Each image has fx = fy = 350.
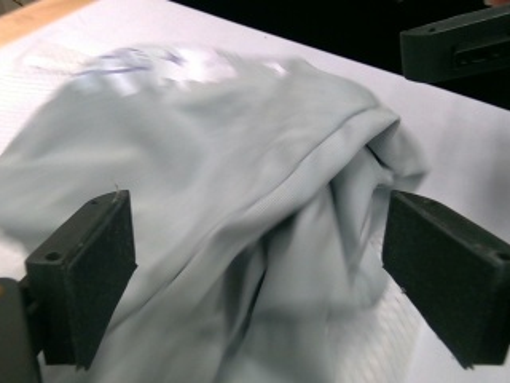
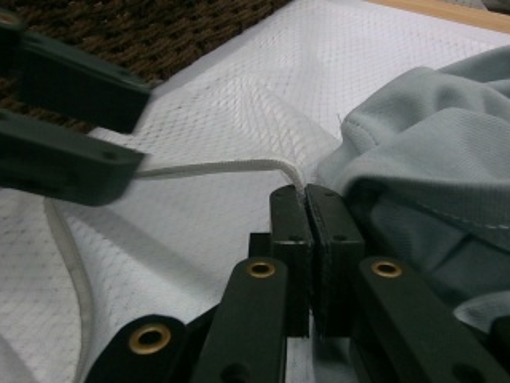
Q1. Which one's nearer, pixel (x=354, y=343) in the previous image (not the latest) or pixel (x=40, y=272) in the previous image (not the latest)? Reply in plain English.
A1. Between pixel (x=354, y=343) in the previous image (not the latest) and pixel (x=40, y=272) in the previous image (not the latest), the one more in the foreground is pixel (x=40, y=272) in the previous image (not the latest).

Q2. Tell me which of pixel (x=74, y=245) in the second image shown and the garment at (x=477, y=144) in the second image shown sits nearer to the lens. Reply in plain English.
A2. Checking pixel (x=74, y=245) in the second image shown against the garment at (x=477, y=144) in the second image shown, the one with less depth is the garment at (x=477, y=144) in the second image shown.

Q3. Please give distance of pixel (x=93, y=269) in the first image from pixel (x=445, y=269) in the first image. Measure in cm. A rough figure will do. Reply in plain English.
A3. Taking depth into account, pixel (x=93, y=269) in the first image and pixel (x=445, y=269) in the first image are 8 centimeters apart.

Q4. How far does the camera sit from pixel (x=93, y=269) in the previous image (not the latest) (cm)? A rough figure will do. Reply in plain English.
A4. The distance between the lens and pixel (x=93, y=269) in the previous image (not the latest) is 7 centimeters.

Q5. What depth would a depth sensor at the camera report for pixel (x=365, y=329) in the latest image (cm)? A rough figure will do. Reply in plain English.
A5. The distance between the lens and pixel (x=365, y=329) in the latest image is 7 centimeters.

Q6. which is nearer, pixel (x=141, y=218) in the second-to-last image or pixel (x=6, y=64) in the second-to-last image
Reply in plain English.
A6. Of pixel (x=141, y=218) in the second-to-last image and pixel (x=6, y=64) in the second-to-last image, nearest the camera position is pixel (x=141, y=218) in the second-to-last image.

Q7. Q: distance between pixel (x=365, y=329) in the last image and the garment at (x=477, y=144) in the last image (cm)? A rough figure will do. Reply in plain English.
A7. Pixel (x=365, y=329) in the last image and the garment at (x=477, y=144) in the last image sit about 7 centimeters from each other.

